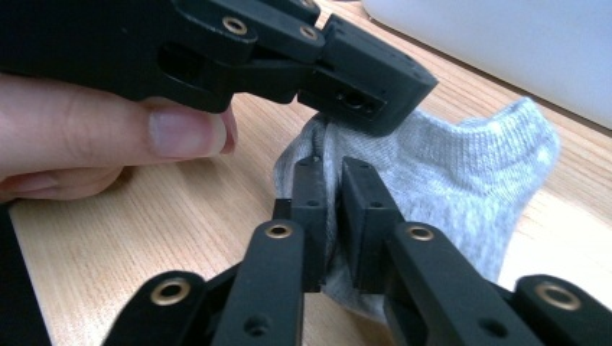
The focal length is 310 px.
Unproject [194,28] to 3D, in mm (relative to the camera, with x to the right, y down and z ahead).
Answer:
(-22, -29, 61)

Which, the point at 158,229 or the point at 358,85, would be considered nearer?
the point at 358,85

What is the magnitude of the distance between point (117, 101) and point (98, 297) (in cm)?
7.5

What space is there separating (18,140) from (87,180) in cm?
4.0

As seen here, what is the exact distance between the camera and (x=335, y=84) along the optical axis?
0.09 m

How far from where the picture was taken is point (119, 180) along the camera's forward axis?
13.9 centimetres

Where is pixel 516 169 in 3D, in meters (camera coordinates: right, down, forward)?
(0.062, -0.001, 0.091)

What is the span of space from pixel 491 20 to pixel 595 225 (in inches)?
3.65

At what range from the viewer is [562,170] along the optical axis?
12.5 cm

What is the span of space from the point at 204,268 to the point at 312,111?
3.42 inches

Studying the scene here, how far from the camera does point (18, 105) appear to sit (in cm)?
7.0

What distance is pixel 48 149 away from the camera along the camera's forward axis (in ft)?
0.25

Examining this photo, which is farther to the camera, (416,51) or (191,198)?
(416,51)

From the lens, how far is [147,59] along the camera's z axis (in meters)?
0.07

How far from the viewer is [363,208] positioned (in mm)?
71

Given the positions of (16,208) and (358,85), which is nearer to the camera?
(358,85)

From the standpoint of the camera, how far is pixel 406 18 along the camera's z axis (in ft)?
0.56
